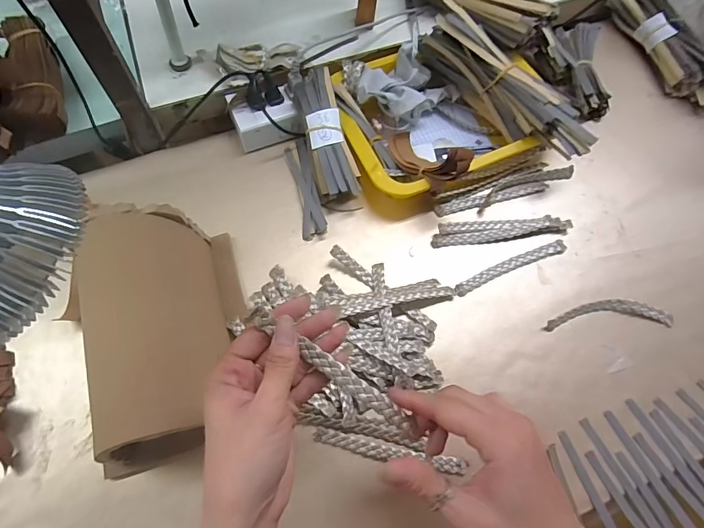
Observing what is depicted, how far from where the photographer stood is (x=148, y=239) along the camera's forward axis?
0.35 m

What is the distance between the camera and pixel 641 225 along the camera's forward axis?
49.3 centimetres

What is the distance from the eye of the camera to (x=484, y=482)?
0.811 ft

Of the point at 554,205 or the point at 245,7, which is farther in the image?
the point at 245,7

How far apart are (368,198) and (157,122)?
28.8cm

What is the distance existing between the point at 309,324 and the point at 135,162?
364 millimetres

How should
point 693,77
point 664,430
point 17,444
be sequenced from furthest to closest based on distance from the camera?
1. point 693,77
2. point 664,430
3. point 17,444

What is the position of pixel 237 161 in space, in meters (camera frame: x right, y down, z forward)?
(-0.146, -0.130, 0.511)

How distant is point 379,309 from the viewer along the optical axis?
1.363 feet

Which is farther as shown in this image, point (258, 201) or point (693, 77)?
point (693, 77)

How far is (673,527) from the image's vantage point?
0.37 metres

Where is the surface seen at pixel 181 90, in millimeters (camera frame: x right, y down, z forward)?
(-218, -222, 508)

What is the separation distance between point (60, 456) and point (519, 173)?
570 millimetres

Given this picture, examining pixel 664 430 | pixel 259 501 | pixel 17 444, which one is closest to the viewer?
pixel 259 501

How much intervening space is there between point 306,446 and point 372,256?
0.20m

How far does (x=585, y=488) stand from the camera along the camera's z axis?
1.251 feet

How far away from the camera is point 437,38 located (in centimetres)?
50.6

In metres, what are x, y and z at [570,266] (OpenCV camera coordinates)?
(0.235, 0.003, 0.468)

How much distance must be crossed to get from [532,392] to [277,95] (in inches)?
16.94

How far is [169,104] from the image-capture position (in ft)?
1.64

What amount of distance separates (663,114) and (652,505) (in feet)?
1.53

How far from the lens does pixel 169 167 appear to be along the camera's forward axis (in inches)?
19.40
